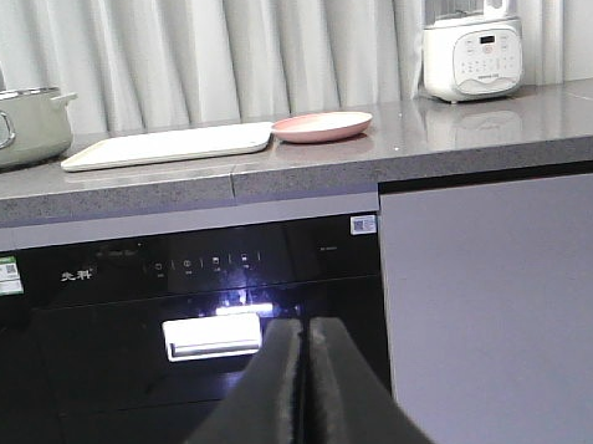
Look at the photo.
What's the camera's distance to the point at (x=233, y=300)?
~104.5 centimeters

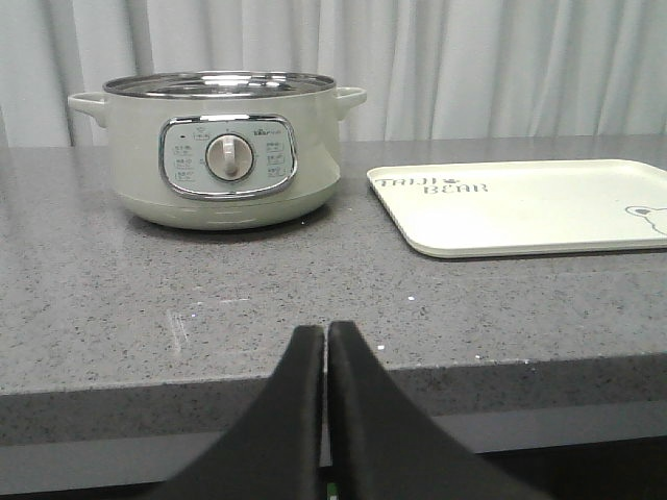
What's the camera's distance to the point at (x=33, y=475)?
~32.2 centimeters

